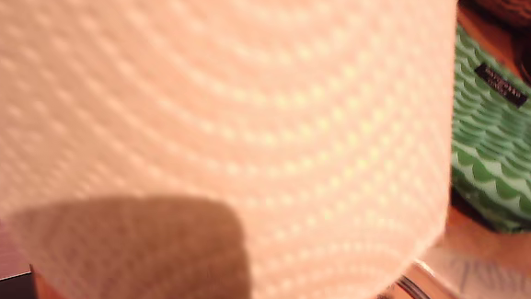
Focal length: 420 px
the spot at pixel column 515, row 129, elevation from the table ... 34mm
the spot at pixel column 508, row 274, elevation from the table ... 0mm
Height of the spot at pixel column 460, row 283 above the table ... 0mm
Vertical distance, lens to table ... 246mm
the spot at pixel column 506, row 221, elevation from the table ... 20mm
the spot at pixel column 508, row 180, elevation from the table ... 44mm
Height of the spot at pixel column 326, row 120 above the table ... 199mm
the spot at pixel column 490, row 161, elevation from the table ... 43mm
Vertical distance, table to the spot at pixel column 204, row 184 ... 192mm
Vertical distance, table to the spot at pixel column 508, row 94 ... 25mm
